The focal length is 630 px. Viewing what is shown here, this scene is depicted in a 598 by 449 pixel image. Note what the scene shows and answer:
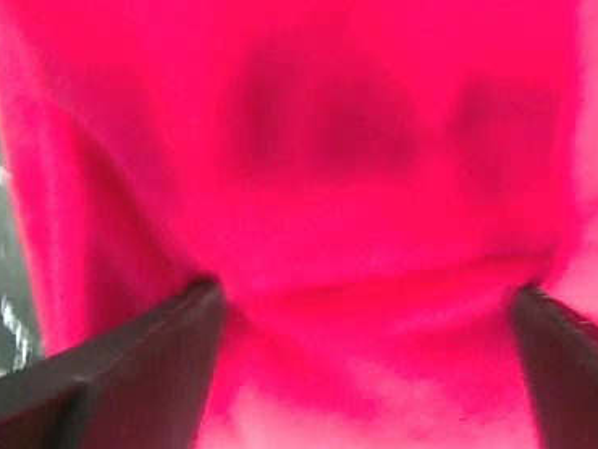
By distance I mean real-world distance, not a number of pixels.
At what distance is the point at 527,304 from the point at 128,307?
89 mm

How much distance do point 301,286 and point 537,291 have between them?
5.4 cm

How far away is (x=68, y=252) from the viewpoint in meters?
0.14

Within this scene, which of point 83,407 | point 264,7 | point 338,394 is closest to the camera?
point 83,407

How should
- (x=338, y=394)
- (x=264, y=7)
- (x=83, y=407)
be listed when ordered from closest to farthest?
(x=83, y=407) < (x=264, y=7) < (x=338, y=394)

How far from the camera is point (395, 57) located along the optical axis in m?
0.13

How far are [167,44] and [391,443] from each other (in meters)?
0.11

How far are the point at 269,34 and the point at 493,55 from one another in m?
0.05

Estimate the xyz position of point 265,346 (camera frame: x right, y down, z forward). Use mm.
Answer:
(-8, 29, 151)

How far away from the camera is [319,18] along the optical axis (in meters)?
0.13

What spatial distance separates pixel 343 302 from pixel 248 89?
0.05 meters

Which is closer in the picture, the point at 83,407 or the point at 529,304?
the point at 83,407

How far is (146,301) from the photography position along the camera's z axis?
146mm

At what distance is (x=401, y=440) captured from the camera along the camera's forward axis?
15.6 centimetres

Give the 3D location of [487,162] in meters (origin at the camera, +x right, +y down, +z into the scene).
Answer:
(0.041, -0.014, 0.135)

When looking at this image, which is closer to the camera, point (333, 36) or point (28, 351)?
point (333, 36)

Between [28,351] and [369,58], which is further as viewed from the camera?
[28,351]

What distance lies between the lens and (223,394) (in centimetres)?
15.5

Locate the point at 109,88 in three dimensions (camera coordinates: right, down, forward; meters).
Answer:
(-0.038, -0.027, 0.131)

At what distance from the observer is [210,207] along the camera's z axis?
14.1 centimetres

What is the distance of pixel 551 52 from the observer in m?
0.12

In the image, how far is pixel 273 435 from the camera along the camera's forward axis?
0.16 m

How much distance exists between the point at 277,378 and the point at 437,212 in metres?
0.06
